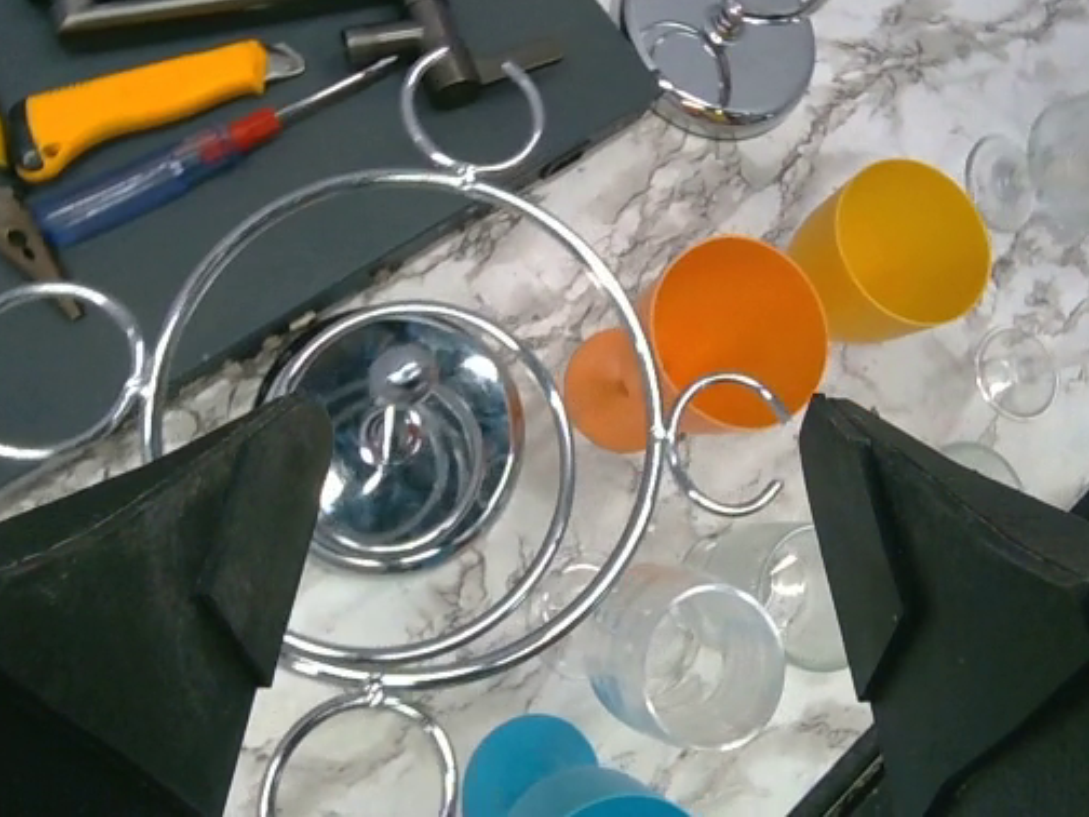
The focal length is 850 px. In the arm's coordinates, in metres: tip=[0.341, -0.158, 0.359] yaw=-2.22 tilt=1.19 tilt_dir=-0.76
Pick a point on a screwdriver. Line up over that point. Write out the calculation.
Screwdriver: at (78, 212)
Spot straight below the gripper: (424, 520)
Gap right in the image: about -0.173 m
Gap up in the image: about 0.136 m
Image right, in the arm's axes = (cos(yaw), sin(yaw)) = (cos(-2.22), sin(-2.22)) = (-0.605, -0.797)
Image up, in the arm's axes = (-sin(yaw), cos(yaw)) = (0.797, -0.605)
Move = gap right * image right + gap up * image up = -0.173 * (-0.605, -0.797) + 0.136 * (0.797, -0.605) = (0.213, 0.056) m
New position = tip + move = (0.341, -0.158) + (0.213, 0.056) = (0.554, -0.102) m
Length of the move = sqrt(0.213^2 + 0.056^2) = 0.220 m
Lined up to begin with (within 0.02 m)? 0.220 >= 0.02, so no
